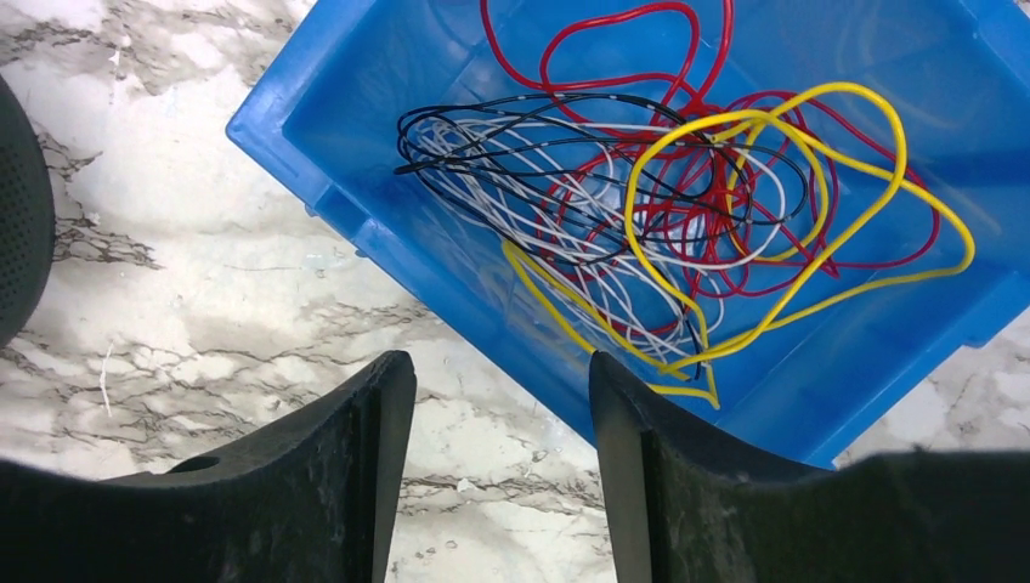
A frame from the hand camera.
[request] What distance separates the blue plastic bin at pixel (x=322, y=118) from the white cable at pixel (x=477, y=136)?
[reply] 8.0 centimetres
